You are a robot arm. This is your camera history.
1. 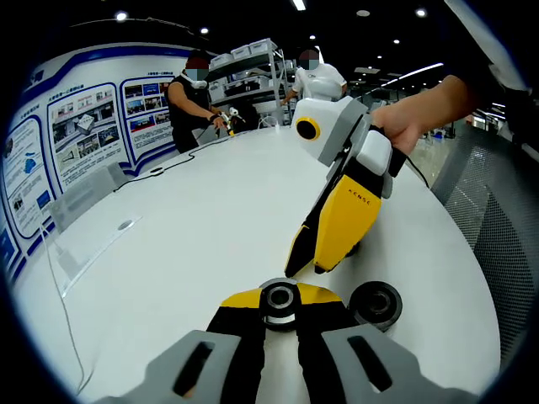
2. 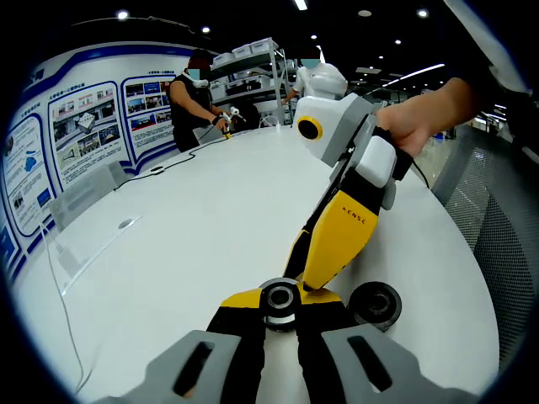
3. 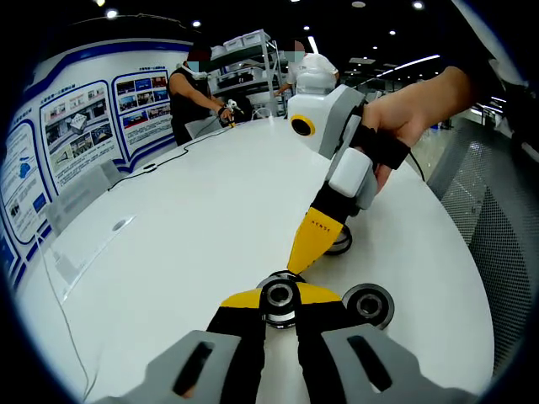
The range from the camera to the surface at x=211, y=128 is 1.35 metres.
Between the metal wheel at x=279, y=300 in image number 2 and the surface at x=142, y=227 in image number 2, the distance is 0.30 metres.
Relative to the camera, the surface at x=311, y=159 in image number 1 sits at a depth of 0.45 metres.
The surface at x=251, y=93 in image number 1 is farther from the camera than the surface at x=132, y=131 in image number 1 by 0.48 metres.
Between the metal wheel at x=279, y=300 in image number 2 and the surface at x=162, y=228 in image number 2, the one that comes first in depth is the metal wheel at x=279, y=300 in image number 2.
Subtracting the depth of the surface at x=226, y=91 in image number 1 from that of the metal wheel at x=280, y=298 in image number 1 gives -1.91 metres.
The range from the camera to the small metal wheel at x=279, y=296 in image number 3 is 0.12 metres.
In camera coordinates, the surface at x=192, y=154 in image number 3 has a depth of 0.67 metres.
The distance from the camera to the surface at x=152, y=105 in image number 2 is 1.57 metres.
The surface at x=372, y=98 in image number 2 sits 5.00 metres from the camera.
